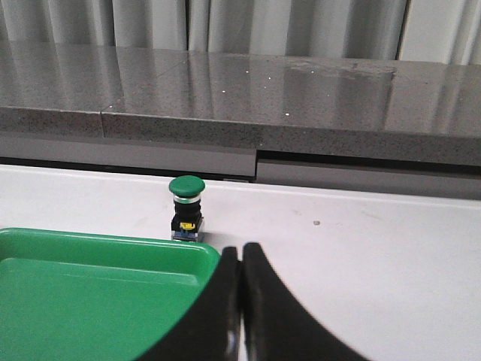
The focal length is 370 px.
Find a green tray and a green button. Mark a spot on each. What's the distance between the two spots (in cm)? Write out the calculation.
Green tray: pixel (84, 296), depth ≈ 34.6 cm
Green button: pixel (186, 186), depth ≈ 39.0 cm
Difference in the image plane ≈ 13.3 cm
Depth difference = 39.0 - 34.6 = 4.4 cm
Total distance = √(difference in the image plane² + depth difference²) = √(13.3² + 4.4²) = 14.0 cm
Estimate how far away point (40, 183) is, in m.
0.542
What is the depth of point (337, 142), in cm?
50.6
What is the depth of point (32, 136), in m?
0.565
